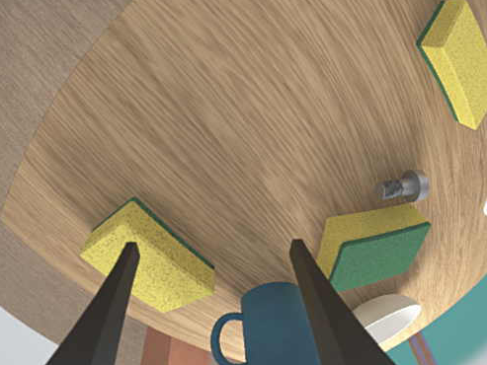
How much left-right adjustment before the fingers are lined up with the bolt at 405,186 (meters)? right: 0.168
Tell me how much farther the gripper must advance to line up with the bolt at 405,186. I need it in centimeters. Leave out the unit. 6.5
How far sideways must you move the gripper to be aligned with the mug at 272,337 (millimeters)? right: 53
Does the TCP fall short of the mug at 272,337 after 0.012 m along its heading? yes
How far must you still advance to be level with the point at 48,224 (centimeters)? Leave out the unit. 9.2
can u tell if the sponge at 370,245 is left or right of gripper right
